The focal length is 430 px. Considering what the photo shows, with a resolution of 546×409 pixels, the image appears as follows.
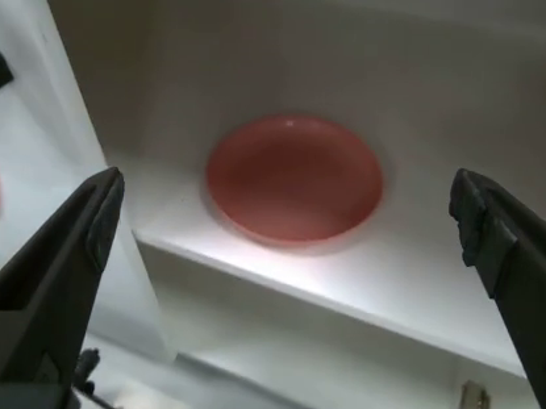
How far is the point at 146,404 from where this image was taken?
25.53 inches

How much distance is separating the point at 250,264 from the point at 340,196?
103 millimetres

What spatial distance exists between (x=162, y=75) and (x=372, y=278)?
338mm

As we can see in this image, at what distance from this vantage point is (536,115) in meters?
0.447

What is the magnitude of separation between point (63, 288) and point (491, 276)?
9.6cm

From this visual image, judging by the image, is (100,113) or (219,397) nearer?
(100,113)

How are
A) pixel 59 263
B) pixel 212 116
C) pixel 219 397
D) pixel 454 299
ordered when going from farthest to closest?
pixel 219 397 → pixel 212 116 → pixel 454 299 → pixel 59 263

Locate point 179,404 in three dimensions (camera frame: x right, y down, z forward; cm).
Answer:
(-14.1, 30.2, 64.8)

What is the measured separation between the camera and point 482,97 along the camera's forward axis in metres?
0.468

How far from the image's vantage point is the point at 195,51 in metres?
0.526

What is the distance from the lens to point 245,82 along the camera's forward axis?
0.491 metres

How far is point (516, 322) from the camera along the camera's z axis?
0.316 ft

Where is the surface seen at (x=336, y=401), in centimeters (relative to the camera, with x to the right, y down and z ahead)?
(7.9, 24.8, 54.7)

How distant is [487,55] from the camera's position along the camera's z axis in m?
0.510

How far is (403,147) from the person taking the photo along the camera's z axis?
0.426m

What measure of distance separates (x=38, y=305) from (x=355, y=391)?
0.545 m

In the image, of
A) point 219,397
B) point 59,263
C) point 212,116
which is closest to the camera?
point 59,263

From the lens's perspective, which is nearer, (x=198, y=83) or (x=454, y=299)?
(x=454, y=299)

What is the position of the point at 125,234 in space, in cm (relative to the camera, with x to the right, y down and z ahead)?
(-13.0, 2.7, 37.5)

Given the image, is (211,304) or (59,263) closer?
(59,263)

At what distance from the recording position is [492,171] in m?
0.405

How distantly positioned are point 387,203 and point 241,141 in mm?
150

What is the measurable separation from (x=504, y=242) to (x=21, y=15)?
0.235 metres
